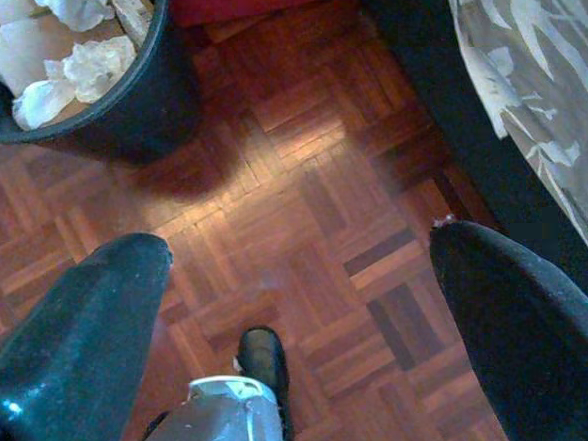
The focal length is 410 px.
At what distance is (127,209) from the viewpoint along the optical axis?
66.1 centimetres

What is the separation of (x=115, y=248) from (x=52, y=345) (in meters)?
0.027

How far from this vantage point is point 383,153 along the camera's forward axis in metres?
0.655

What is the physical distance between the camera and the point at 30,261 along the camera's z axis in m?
0.663

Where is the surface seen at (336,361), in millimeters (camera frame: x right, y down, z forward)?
(67, 225, 642)

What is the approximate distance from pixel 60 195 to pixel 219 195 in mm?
261

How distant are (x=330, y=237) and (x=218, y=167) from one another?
0.703ft

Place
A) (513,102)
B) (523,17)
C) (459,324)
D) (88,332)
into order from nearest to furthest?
(88,332), (459,324), (523,17), (513,102)

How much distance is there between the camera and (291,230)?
65.1cm

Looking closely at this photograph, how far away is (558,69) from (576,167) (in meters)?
0.107

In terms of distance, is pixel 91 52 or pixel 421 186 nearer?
pixel 91 52

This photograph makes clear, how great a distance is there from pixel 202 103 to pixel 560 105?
494 mm

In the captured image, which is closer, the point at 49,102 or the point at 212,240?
the point at 49,102

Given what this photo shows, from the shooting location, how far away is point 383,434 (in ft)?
2.089

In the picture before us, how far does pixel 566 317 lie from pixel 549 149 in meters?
0.448

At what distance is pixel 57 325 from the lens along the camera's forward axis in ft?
0.205

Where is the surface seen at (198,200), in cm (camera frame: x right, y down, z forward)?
(-15.5, -3.2, 65.8)

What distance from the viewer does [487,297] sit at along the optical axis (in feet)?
0.259

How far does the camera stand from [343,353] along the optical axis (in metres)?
0.643

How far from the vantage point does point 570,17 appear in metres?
0.322

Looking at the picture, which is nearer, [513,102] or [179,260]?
[513,102]

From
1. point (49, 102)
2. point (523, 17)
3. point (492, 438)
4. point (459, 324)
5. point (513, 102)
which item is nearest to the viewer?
point (459, 324)

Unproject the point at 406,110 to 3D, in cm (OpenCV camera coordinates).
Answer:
(18.5, -18.1, 66.0)
